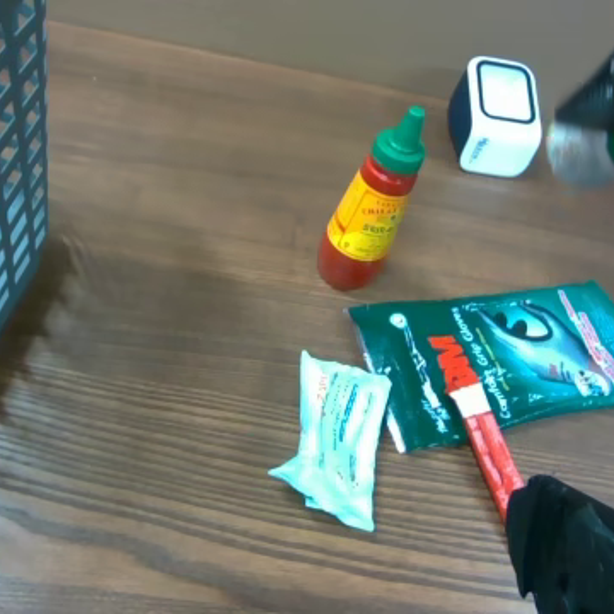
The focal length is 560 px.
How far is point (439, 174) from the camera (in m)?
0.660
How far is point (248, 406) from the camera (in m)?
0.442
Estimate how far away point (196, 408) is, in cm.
43.3
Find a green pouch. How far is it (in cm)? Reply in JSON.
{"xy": [563, 360], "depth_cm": 50.6}
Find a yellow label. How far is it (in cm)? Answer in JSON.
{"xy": [362, 229], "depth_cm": 46.8}
